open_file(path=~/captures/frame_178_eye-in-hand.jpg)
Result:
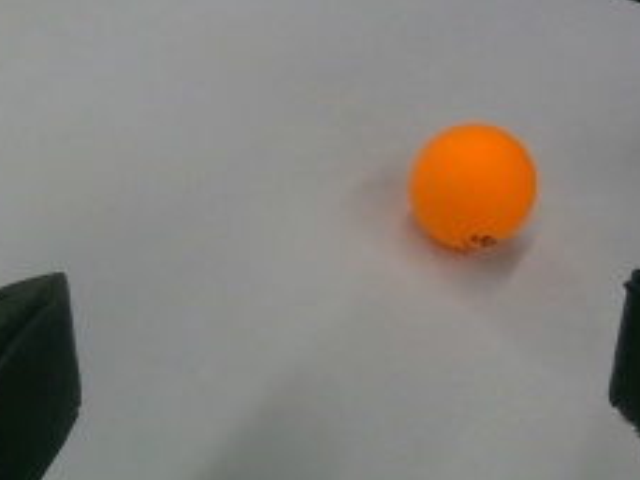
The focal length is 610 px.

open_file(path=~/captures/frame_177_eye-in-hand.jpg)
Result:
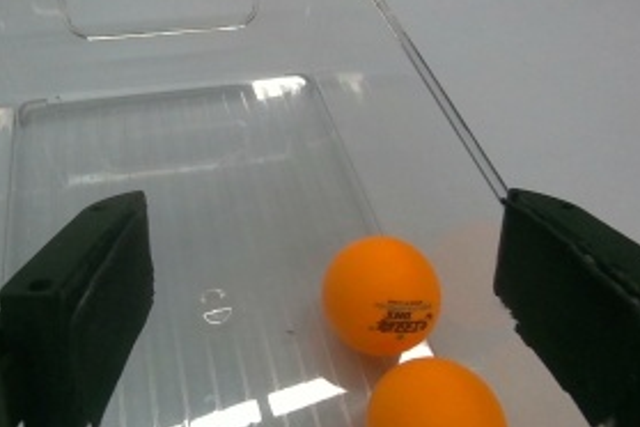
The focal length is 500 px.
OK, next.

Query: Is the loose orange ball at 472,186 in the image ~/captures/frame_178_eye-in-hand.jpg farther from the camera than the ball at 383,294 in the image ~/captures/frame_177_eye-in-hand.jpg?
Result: yes
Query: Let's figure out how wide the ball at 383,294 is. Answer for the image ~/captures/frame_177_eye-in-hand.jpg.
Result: 38 mm
